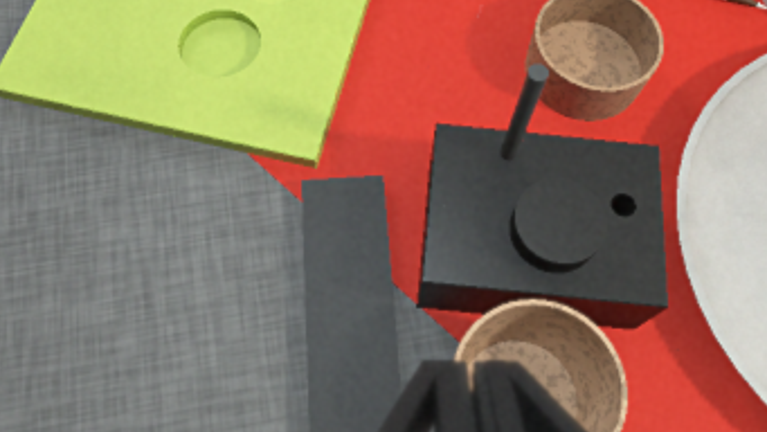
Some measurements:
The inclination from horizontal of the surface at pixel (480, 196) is 0°.
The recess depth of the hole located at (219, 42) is 0.6 centimeters.
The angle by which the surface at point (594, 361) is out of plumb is 6°.
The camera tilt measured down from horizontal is 67°.
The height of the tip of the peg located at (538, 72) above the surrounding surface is 5.3 centimeters.
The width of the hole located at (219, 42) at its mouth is 3.7 centimeters.
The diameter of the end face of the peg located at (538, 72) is 0.7 centimeters.
